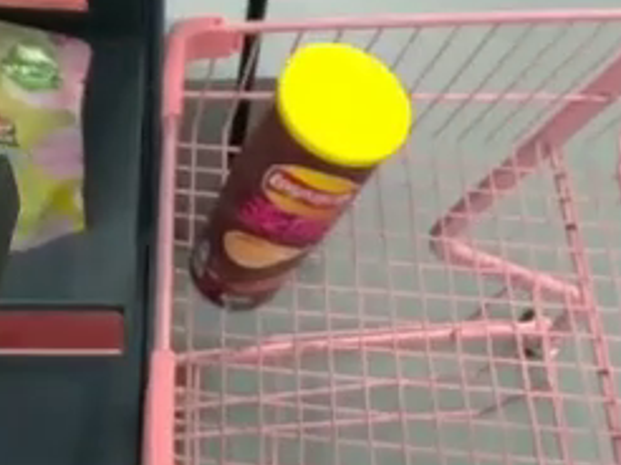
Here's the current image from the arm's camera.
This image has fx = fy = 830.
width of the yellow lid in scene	0.067 metres.
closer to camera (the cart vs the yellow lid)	The yellow lid.
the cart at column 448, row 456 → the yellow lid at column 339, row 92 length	0.843 metres.
